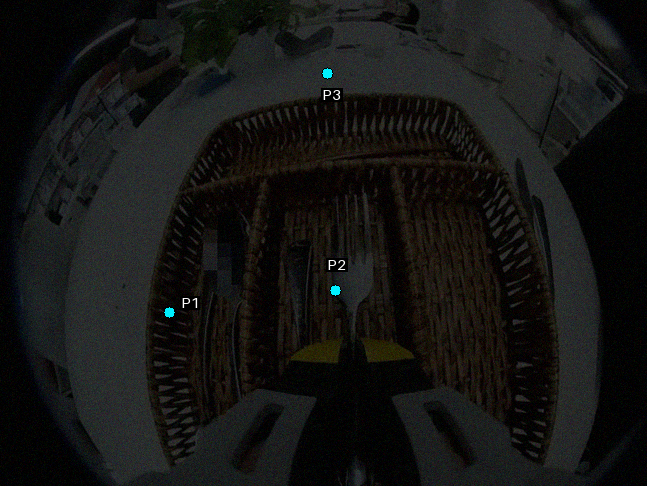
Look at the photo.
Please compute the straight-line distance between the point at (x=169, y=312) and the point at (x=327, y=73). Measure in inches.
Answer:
Around 17.2 inches
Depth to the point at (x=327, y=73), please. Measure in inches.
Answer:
Around 12.0 inches
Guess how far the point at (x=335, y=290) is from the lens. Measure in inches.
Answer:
Around 5.2 inches
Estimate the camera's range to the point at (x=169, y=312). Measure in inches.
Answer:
Around 4.5 inches
